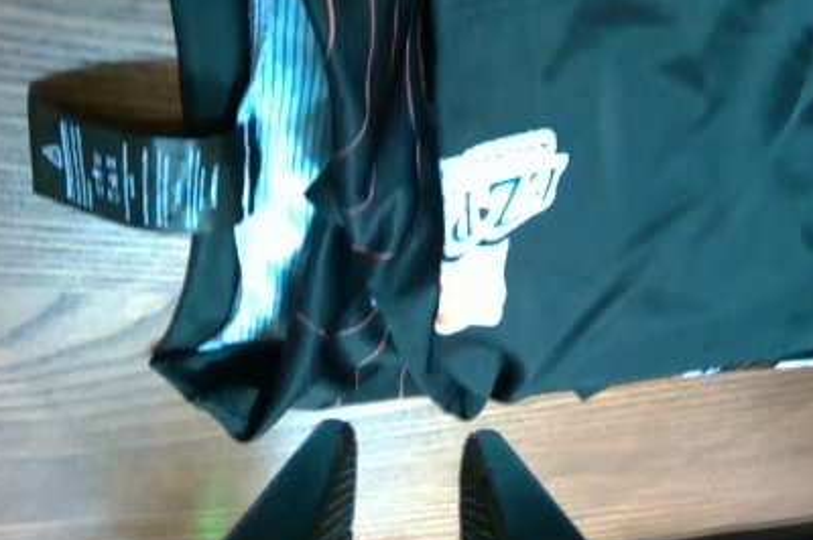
1. How far forward must the end effector still travel before its fingertips come level with the black care label? Reply in plain English.
Approximately 7.0cm.
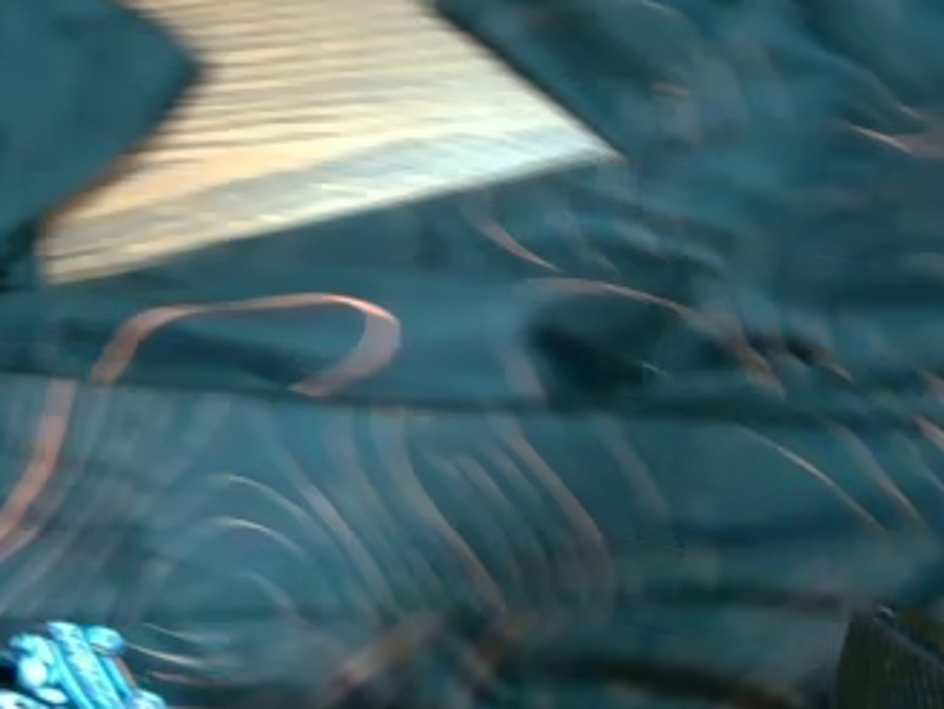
2. How far forward must the end effector still travel before its fingertips come level with the fabric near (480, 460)? Reply in plain English.
Approximately 16.4cm.
